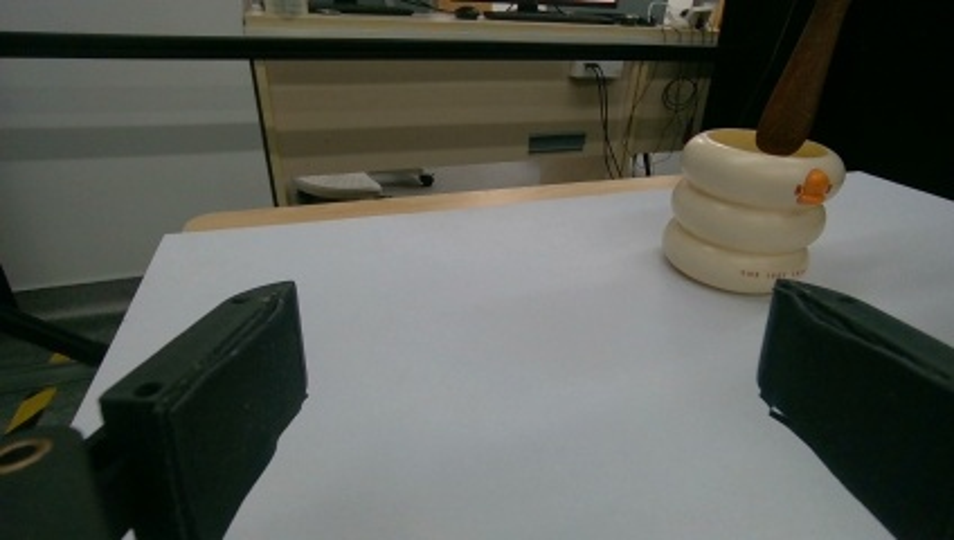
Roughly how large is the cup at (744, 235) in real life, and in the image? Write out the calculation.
Actual size ≈ 9.7 cm
Edges: (730, 292), (767, 153)
Apparent size = sqrt((767 - 730)^2 + (292 - 153)^2) = 144 px
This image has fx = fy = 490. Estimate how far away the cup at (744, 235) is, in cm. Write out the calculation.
Depth = focal length * actual size / apparent size = 490 * 9.7 / 144 = 33.0 cm
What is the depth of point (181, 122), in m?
1.213
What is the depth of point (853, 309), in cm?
7.7
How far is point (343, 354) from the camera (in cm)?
27.5
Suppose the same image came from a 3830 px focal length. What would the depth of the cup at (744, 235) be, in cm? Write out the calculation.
Depth = focal length * actual size / apparent size = 3830 * 9.7 / 144 = 258.0 cm
